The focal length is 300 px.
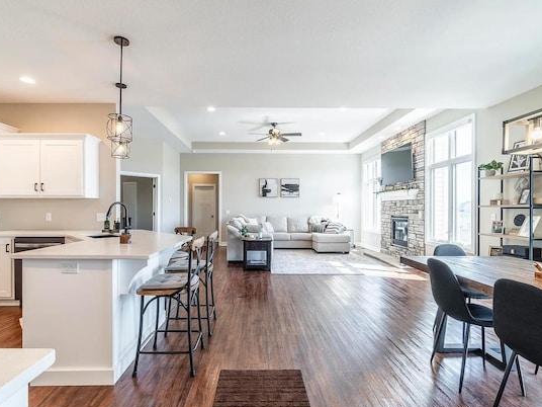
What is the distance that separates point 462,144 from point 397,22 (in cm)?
378

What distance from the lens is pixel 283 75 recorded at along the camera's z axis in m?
3.40

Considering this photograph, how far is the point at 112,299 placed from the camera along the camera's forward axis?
2.17 m

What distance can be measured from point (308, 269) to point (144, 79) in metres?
4.38

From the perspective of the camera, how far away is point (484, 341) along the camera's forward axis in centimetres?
281

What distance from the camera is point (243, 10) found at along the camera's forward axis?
7.52 feet

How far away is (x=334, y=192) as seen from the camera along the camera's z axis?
32.4ft

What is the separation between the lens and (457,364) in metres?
2.53

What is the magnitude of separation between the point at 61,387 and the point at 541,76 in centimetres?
558

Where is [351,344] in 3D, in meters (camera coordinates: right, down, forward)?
(0.76, 1.34, 2.83)

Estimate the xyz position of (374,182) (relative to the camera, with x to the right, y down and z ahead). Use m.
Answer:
(3.09, -0.61, 9.08)

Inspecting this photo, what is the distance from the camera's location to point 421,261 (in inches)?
110

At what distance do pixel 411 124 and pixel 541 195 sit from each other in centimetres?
324

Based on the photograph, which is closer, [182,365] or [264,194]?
[182,365]

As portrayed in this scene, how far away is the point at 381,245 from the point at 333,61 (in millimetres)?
6407

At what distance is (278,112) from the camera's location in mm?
6281

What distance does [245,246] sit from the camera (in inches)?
236

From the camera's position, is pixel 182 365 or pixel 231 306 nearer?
pixel 182 365

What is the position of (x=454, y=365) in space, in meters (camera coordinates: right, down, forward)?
(1.52, 1.35, 2.51)

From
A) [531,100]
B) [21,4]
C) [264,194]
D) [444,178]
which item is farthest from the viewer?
[264,194]

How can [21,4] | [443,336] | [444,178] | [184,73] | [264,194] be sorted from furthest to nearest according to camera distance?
[264,194], [444,178], [184,73], [443,336], [21,4]

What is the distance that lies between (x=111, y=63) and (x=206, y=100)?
134cm

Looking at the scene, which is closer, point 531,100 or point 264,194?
point 531,100
